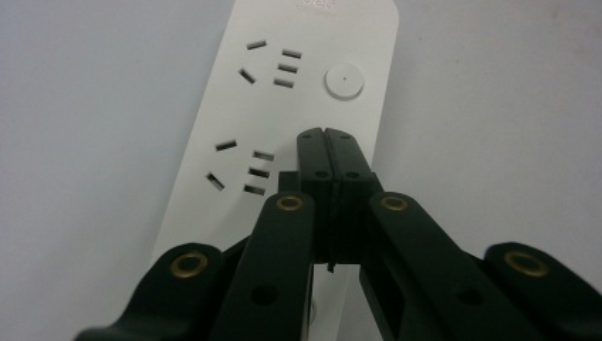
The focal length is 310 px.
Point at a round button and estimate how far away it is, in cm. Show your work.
Location: (344, 80)
Endpoints: (325, 82), (362, 82)
Size in the image = 362 - 325 = 37 px
True size ≈ 1.4 cm
Depth = focal length * true size / size in the image = 310 * 1.4 / 37 = 11.7 cm
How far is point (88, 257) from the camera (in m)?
0.135
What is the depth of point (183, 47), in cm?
15.6
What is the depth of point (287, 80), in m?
0.120
